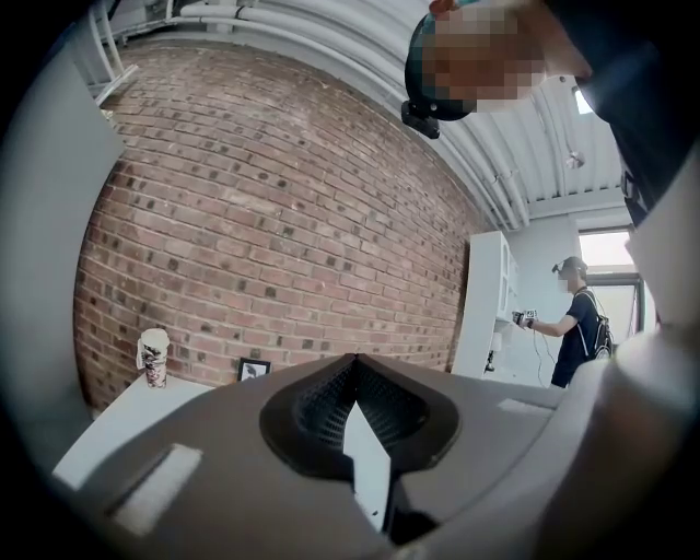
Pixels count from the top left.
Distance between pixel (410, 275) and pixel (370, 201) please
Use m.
about 0.441 m

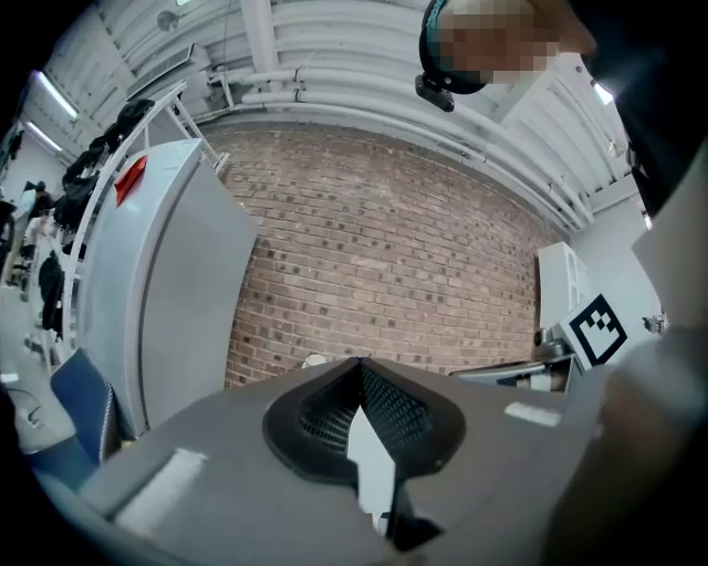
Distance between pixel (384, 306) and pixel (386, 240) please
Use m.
about 0.359 m

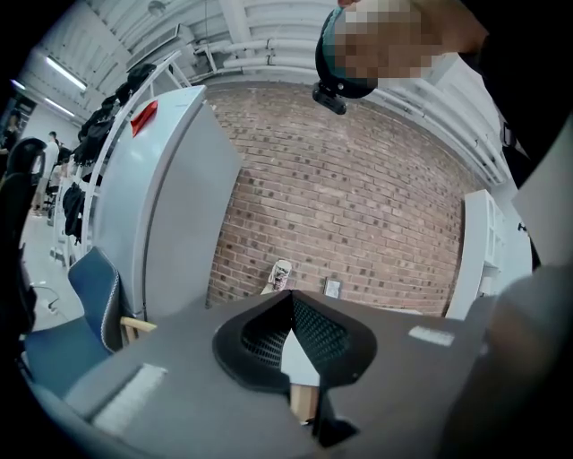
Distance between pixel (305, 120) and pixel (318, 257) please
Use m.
about 1.007 m

